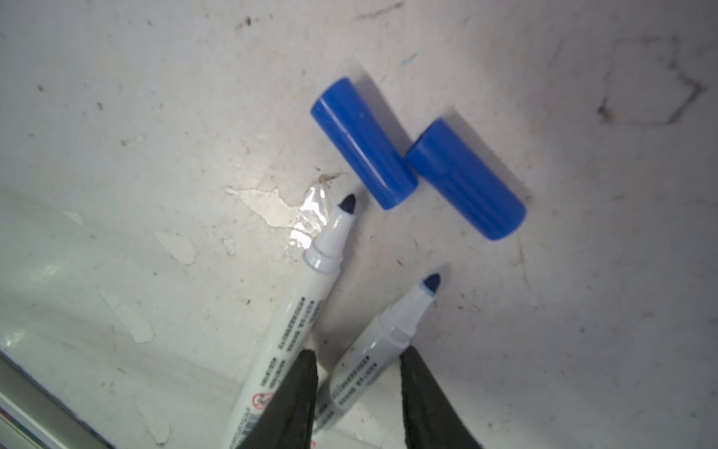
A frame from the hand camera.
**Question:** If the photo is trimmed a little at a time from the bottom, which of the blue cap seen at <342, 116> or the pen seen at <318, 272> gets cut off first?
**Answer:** the pen

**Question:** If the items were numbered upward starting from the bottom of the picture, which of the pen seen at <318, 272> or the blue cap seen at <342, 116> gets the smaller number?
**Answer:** the pen

